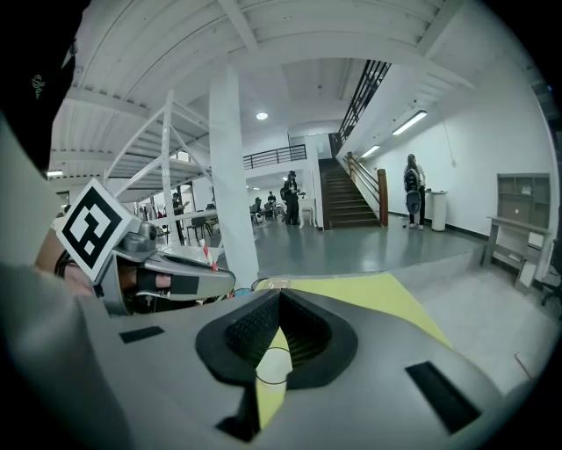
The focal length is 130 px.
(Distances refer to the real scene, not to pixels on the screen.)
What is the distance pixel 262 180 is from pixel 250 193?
3.158ft

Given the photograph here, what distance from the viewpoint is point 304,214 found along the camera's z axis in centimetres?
376.4

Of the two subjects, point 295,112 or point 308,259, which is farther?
point 295,112

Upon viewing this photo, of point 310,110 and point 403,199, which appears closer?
point 403,199

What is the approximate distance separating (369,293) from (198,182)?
8499 mm

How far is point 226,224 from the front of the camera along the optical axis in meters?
1.16

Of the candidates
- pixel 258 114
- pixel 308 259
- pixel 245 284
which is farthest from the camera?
pixel 258 114

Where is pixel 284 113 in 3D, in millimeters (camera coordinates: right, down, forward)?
(155, -5456, 5502)

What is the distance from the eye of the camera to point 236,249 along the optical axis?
3.966 feet

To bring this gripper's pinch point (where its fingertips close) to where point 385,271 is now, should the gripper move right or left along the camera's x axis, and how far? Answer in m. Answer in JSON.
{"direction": "right", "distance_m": 1.129}

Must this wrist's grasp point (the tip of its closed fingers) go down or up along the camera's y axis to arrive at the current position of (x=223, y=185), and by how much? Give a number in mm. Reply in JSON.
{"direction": "up", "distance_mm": 390}

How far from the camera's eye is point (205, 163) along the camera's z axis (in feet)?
20.30

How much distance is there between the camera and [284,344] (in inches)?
11.54

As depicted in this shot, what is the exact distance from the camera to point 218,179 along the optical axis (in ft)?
3.60

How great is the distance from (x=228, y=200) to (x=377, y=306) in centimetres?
122.6

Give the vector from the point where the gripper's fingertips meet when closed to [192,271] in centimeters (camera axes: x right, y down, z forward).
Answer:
(-8.9, -0.1, 1.8)

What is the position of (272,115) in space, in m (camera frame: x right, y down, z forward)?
(-0.415, -5.405, 5.571)

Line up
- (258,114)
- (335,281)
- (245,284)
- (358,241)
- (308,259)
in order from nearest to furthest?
1. (335,281)
2. (245,284)
3. (308,259)
4. (358,241)
5. (258,114)

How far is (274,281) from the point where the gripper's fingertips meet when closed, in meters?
0.48

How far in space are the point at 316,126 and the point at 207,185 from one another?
6.94m

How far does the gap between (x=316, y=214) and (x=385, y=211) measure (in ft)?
5.29

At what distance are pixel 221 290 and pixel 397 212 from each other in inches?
195.33

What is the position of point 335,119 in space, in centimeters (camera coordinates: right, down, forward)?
(284.9, -541.7, 555.1)

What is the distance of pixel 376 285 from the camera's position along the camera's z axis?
0.45 metres

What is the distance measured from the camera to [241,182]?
1239 millimetres

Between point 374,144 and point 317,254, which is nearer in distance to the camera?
point 317,254

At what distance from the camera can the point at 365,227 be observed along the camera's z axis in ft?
8.94
